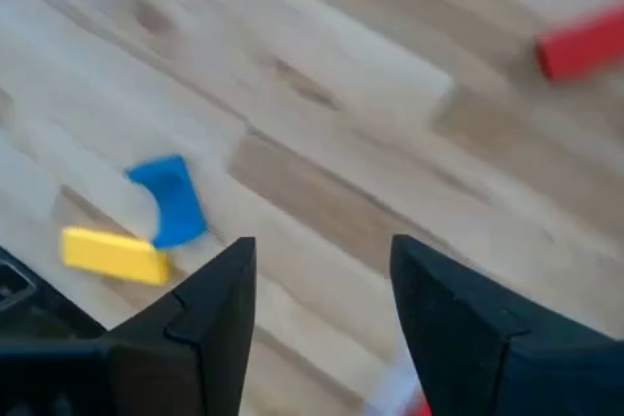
Operator: If this photo were printed across a two-page spread, which page would the blue arch block at column 166, row 200 be on, left or right?
Robot: left
Operator: After giving the photo a quarter turn to the right, is the gripper above or below the blue arch block at column 166, row 200?
Robot: below
Operator: If someone blew on the yellow bar from the side facing away from the middle of the photo, which way would it drift in the image, right or left?
Robot: right
